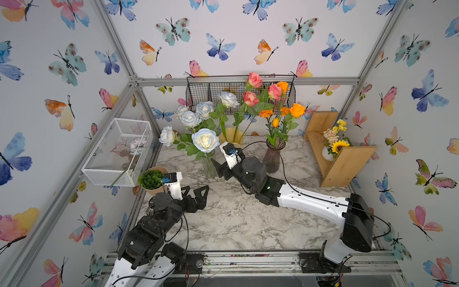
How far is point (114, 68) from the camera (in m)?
0.833
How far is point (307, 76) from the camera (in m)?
0.960
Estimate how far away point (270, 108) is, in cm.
84.1
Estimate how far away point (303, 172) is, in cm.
105.7
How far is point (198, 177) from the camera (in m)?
1.029
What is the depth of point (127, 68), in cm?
88.5
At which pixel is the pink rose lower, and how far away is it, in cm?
(274, 90), 78.1 cm
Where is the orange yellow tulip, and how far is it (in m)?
(276, 122), 0.861 m
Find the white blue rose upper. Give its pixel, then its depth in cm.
(167, 137), 71.8 cm
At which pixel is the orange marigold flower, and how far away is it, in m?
(265, 113), 0.848 m
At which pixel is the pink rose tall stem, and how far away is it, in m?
(254, 79), 0.810 m
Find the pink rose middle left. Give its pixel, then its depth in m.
(251, 98), 0.816 m
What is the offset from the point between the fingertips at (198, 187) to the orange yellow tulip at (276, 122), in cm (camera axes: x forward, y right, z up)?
18.3, 33.4, 27.5
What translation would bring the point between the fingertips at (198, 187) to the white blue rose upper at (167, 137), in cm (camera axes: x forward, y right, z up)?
4.0, -12.9, 19.2
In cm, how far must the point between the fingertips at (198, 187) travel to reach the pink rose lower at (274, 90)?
51.5
